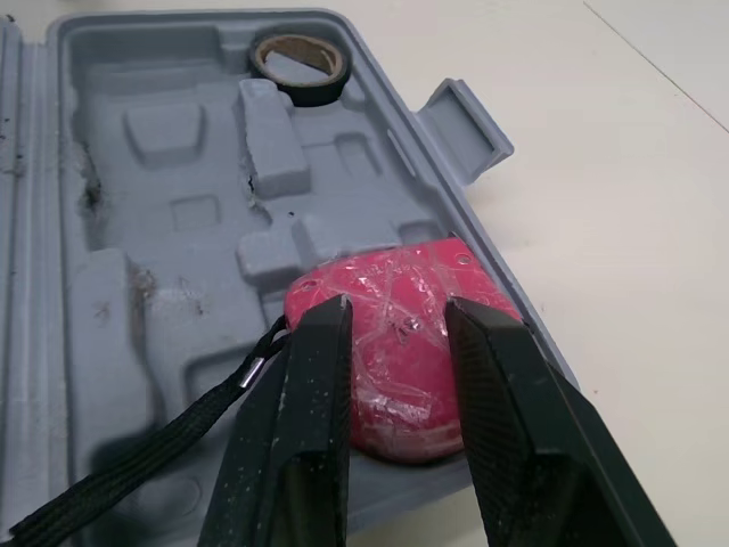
Estimate how far from the lens the spot at pixel column 211, row 155 is. A rough figure will do. -> 160 mm
What's the camera's distance to the spot at pixel column 292, row 341? A rough figure will do. -> 75 mm
Which one is closer to the lens, the spot at pixel column 57, row 417 or the spot at pixel column 38, row 74, in this image? -> the spot at pixel column 57, row 417
